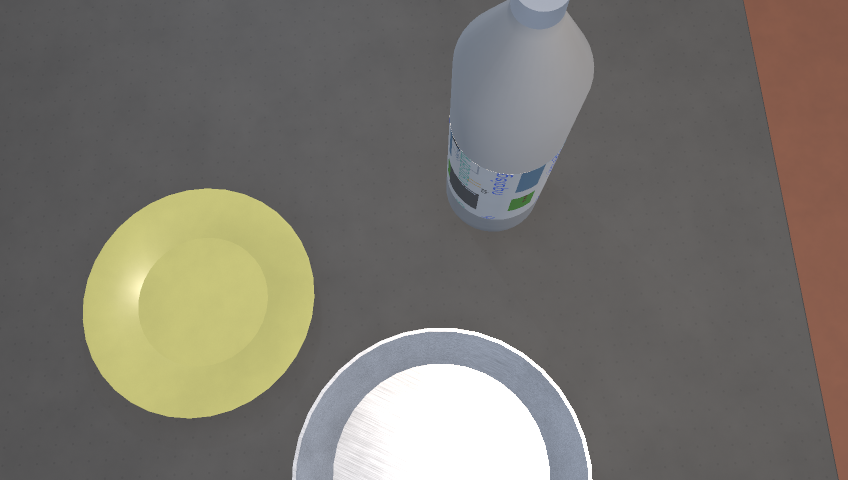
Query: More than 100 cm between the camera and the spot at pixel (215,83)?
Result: nope
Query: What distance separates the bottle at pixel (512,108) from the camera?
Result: approx. 39.3 cm
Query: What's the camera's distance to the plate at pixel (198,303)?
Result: approx. 61.1 cm
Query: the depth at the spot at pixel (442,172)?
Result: approx. 64.4 cm
